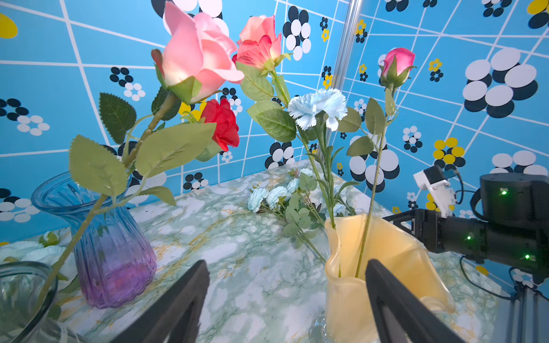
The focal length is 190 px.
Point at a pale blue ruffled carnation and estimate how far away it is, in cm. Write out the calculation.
Pixel: (317, 108)
Opposite edges: (287, 109), (346, 109)
Apparent span = 346 - 287 = 59 px
Physical span ~ 7.2 cm
Distance from the camera = focal length * physical span / apparent span = 190 * 7.2 / 59 = 23.2 cm
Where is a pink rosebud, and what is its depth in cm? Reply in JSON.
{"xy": [401, 63], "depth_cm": 31.8}
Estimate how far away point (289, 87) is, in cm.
68.5
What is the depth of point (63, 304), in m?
0.34
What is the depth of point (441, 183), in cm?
34.9
